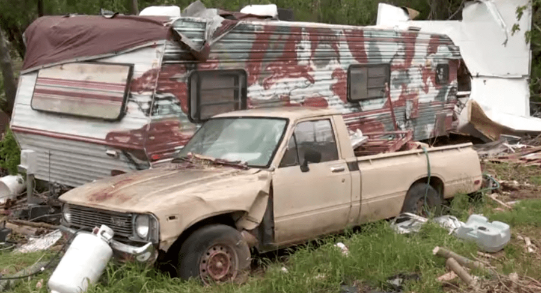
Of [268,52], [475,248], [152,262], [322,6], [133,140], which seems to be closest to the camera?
[152,262]

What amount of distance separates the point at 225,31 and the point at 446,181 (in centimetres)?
339

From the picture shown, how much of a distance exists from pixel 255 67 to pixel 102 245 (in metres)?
4.55

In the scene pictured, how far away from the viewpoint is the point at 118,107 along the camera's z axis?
8.04 m

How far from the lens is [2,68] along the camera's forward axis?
13508 millimetres

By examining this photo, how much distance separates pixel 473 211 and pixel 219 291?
13.8 ft

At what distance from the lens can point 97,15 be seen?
29.9 feet

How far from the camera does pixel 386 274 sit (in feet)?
18.8

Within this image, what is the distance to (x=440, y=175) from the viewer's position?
7.95 m

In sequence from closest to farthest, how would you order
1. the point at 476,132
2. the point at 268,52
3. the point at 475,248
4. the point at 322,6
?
1. the point at 475,248
2. the point at 268,52
3. the point at 476,132
4. the point at 322,6

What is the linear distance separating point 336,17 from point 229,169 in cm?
1449

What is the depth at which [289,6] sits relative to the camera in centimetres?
1988

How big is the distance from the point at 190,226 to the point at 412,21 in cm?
1265

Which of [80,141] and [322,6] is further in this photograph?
[322,6]

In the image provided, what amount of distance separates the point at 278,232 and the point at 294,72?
4.17 metres

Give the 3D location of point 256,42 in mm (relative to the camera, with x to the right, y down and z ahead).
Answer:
(-195, -1437, 9141)

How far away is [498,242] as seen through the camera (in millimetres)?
6625

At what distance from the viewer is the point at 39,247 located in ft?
22.9

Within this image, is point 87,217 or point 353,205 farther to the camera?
point 353,205

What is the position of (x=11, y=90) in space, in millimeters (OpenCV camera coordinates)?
(-5331, -1143, 13633)

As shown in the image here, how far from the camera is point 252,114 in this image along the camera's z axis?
7023mm

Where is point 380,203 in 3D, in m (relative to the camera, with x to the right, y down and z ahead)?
(1.20, 0.63, 7.23)

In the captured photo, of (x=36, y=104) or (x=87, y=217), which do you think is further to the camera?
(x=36, y=104)
